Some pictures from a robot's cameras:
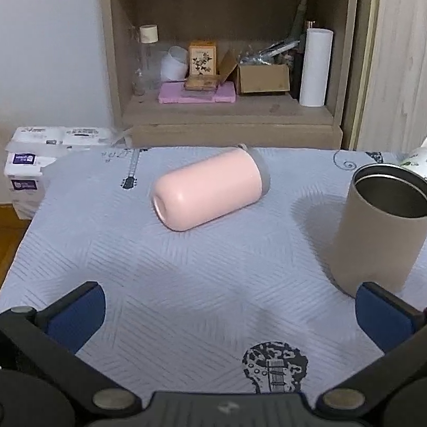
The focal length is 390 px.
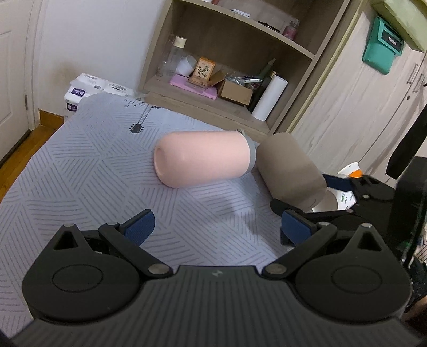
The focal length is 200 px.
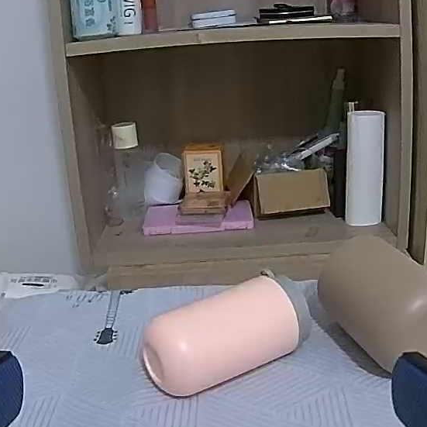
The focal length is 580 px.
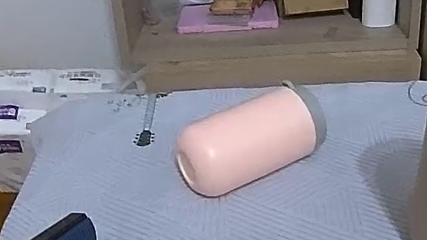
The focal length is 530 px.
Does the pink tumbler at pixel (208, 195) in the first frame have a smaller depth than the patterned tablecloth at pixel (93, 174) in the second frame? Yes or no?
No.
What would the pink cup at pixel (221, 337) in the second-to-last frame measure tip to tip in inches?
5.0 inches.
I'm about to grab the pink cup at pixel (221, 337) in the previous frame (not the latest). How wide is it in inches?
2.4 inches.
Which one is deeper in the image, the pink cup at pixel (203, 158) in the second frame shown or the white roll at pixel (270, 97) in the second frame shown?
The white roll.
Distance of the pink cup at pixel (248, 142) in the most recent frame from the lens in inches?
16.2 inches.
